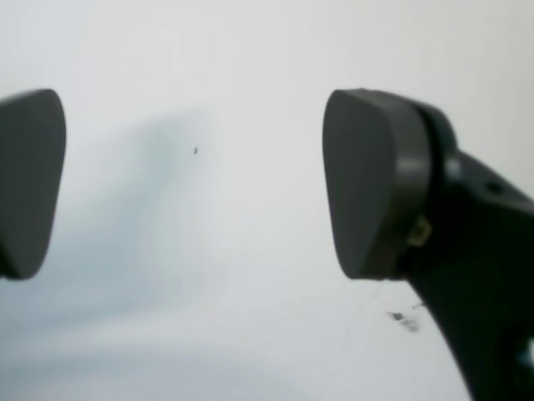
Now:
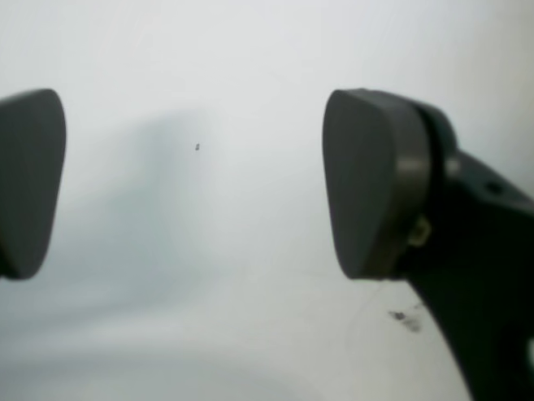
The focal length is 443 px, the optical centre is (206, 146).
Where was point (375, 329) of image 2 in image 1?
[375, 329]
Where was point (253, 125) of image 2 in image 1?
[252, 126]
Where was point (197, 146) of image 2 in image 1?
[197, 147]
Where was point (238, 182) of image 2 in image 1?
[237, 183]
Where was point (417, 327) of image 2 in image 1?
[416, 327]
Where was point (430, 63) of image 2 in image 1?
[428, 64]
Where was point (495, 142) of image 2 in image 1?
[492, 142]
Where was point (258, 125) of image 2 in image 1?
[258, 126]
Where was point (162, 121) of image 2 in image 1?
[162, 122]
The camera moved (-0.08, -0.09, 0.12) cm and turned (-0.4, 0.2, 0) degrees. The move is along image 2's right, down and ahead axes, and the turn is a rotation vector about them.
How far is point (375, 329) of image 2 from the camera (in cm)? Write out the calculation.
Same point in image 1: (375, 329)
Lens distortion: small
Corrected for the turn = (375, 329) rotated by (0.4, -0.2, 0) degrees = (373, 325)
Disparity in y = 325 - 329 = -4 px, too small to triangulate
Depth by eye: about 20.5 cm
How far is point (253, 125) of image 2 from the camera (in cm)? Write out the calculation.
Same point in image 1: (252, 126)
Lens distortion: small
Corrected for the turn = (252, 126) rotated by (0.4, -0.2, 0) degrees = (250, 123)
Disparity in x = 250 - 253 = -3 px, too small to triangulate
Depth by eye: about 19.4 cm
